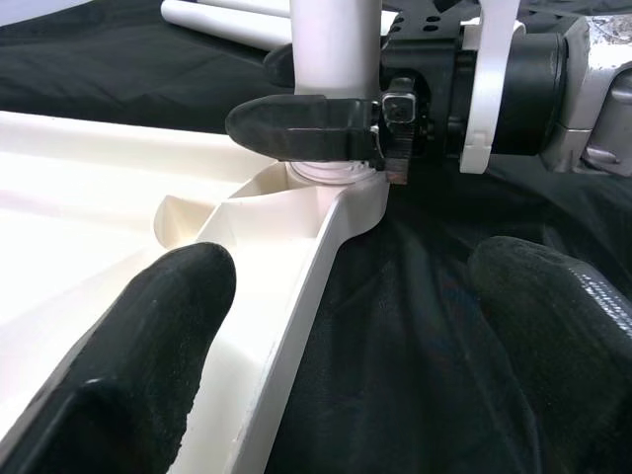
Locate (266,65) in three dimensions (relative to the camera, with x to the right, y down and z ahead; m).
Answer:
(-0.029, -0.091, 0.215)

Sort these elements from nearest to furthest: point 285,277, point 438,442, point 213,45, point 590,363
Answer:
point 590,363, point 438,442, point 285,277, point 213,45

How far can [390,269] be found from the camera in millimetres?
202

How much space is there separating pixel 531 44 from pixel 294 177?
111mm

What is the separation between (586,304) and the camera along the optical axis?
0.07m

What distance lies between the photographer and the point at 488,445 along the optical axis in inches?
5.61

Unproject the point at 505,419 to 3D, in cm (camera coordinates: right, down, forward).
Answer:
(6.9, 6.8, 15.0)

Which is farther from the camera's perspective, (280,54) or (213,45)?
(213,45)

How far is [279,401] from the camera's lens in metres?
0.14

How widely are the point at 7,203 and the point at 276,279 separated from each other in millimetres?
182

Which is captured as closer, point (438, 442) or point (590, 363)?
point (590, 363)

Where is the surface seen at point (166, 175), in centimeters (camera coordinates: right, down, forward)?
(-9.2, -3.6, 24.0)

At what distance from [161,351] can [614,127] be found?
16.0cm

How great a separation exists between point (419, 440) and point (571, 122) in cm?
12.7

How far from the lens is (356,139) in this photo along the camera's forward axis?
15.7 cm

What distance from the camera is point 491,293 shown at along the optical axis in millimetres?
91

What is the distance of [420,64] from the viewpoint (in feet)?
0.49

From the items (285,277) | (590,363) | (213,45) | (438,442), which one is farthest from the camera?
(213,45)

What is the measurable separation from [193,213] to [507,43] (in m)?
0.16

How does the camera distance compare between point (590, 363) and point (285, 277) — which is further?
point (285, 277)

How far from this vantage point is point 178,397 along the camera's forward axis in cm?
7.0

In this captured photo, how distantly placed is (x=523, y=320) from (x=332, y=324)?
0.378 ft

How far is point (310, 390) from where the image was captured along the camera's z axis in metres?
0.16
